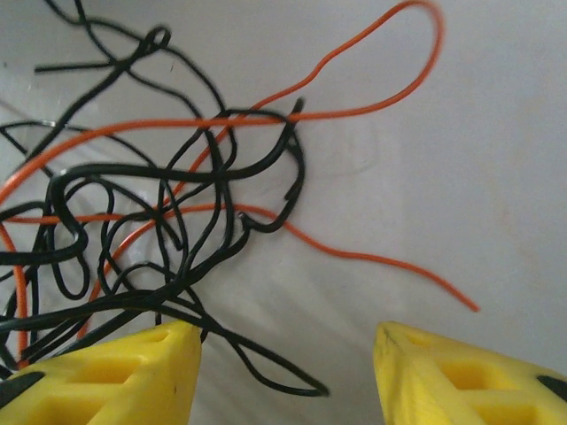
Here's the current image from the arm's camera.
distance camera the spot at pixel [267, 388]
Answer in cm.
I'd say 10.7 centimeters.

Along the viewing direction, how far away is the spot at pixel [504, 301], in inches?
About 4.2 inches.

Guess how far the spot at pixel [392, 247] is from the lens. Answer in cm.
Around 11.2 centimeters.

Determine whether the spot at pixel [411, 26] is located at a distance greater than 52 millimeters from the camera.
Yes

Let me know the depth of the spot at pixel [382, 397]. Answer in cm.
Close to 8.8 centimeters.

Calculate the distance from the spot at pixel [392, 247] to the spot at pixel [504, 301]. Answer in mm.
Around 37 millimeters, point to point.

